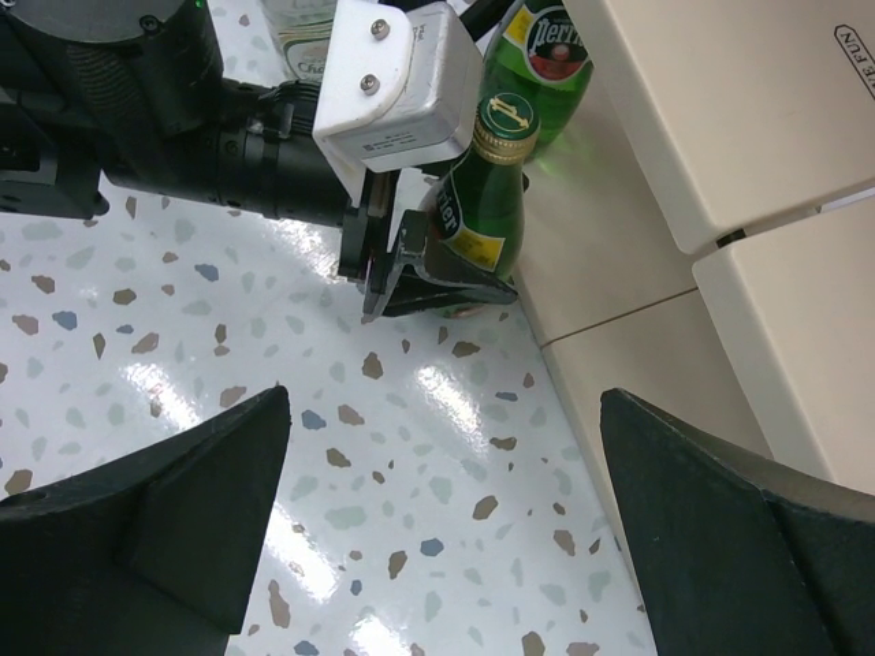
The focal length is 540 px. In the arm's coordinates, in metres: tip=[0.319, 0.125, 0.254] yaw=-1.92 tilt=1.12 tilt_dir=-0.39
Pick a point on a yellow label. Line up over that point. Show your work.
Yellow label: pixel (481, 249)
Where the gripper would land: (416, 441)
Offset right in the image ≈ 0.028 m
Offset up in the image ≈ 0.091 m
Image right, in the arm's axes = (cos(yaw), sin(yaw)) = (cos(-1.92), sin(-1.92)) = (-0.342, -0.940)
Image up, in the arm's axes = (-sin(yaw), cos(yaw)) = (0.940, -0.342)
Move = offset right × image right + offset up × image up = 0.028 × (-0.342, -0.940) + 0.091 × (0.940, -0.342) = (0.076, -0.057) m
New position = tip + move = (0.319, 0.125) + (0.076, -0.057) = (0.395, 0.068) m
Distance to move = √(0.076² + (-0.057)²) = 0.095 m
Lined up before the move (within 0.02 m)? 0.095 ≥ 0.02, so no
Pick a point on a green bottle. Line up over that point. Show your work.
Green bottle: pixel (539, 60)
Where the gripper would land: (416, 441)
Offset right in the image ≈ 0.060 m
Offset up in the image ≈ 0.200 m
Image right, in the arm's axes = (cos(yaw), sin(yaw)) = (cos(-1.92), sin(-1.92)) = (-0.342, -0.940)
Image up, in the arm's axes = (-sin(yaw), cos(yaw)) = (0.940, -0.342)
Move = offset right × image right + offset up × image up = 0.060 × (-0.342, -0.940) + 0.200 × (0.940, -0.342) = (0.167, -0.125) m
New position = tip + move = (0.319, 0.125) + (0.167, -0.125) = (0.486, 0.000) m
Distance to move = √(0.167² + (-0.125)²) = 0.209 m
Lined up before the move (within 0.02 m)? 0.209 ≥ 0.02, so no
